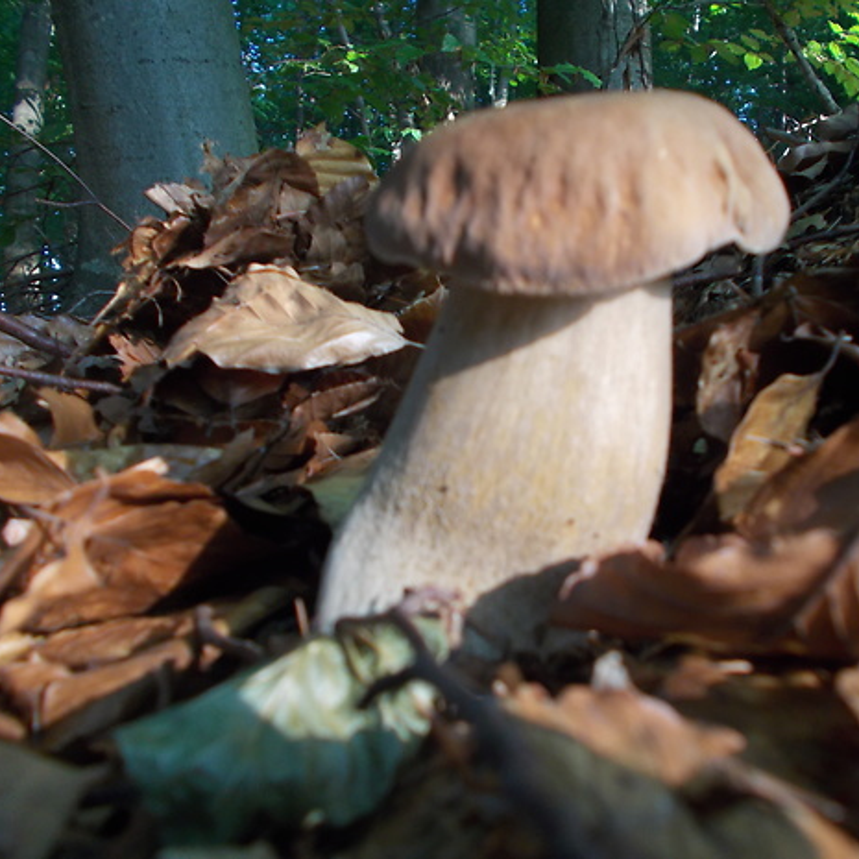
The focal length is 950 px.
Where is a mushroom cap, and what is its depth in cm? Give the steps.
Pixel: (577, 194)
Edges: (366, 217), (776, 176)
Apparent size = √((776 − 366)² + (217 − 176)²) = 412 px
True size ≈ 7.4 cm
Distance from the camera = focal length × true size ÷ apparent size = 950 × 7.4 ÷ 412 = 17.1 cm
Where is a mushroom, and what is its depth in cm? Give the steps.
Pixel: (540, 338)
Edges: (381, 608), (654, 91)
Apparent size = √((654 − 381)² + (608 − 91)²) = 585 px
True size ≈ 12.1 cm
Distance from the camera = focal length × true size ÷ apparent size = 950 × 12.1 ÷ 585 = 19.6 cm
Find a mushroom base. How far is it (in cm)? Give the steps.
Pixel: (510, 453)
Edges: (329, 627), (669, 290)
Apparent size = √((669 − 329)² + (627 − 290)²) = 479 px
True size ≈ 10.0 cm
Distance from the camera = focal length × true size ÷ apparent size = 950 × 10.0 ÷ 479 = 19.8 cm
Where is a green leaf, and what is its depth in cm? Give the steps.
Pixel: (283, 739)
Edges: (143, 795), (442, 654)
Apparent size = √((442 − 143)² + (795 − 654)²) = 331 px
True size ≈ 5.4 cm
Distance from the camera = focal length × true size ÷ apparent size = 950 × 5.4 ÷ 331 = 15.5 cm
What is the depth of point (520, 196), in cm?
16.8
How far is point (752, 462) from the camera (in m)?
0.21
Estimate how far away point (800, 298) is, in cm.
24.2
